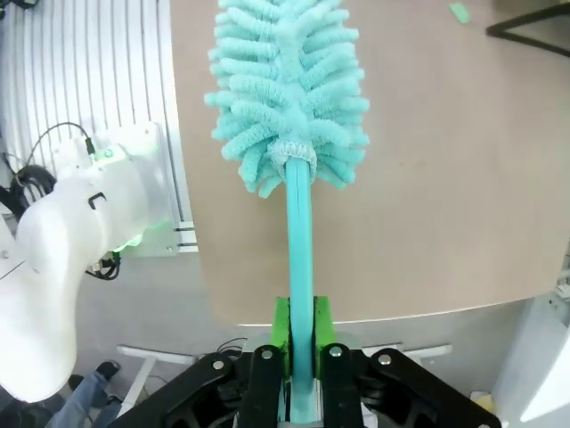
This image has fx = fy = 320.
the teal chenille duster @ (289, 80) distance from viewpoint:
11.9 cm
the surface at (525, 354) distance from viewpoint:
134.4 cm
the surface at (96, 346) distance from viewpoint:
162.5 cm
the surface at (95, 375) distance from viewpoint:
160.4 cm
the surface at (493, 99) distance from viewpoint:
33.0 cm
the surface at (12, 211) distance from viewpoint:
51.8 cm
